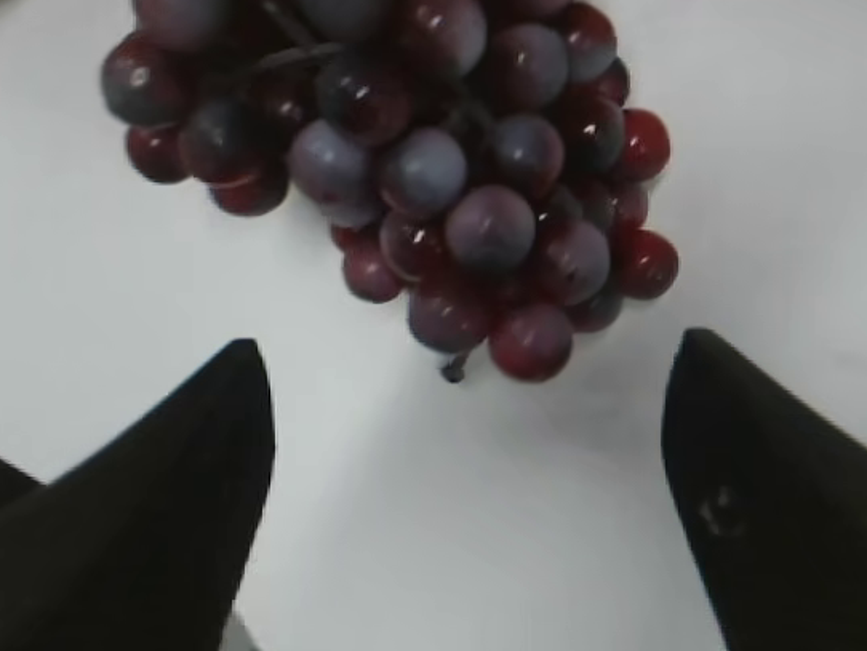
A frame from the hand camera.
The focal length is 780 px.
(1) Quick one: lateral offset from the jaws to the grape in inches? Number only. Positive means right.
Solution: -0.3
(2) Given the gripper's current pointing direction, how far ahead of the fingertips is the grape in inches? Number only.
Solution: 1.7
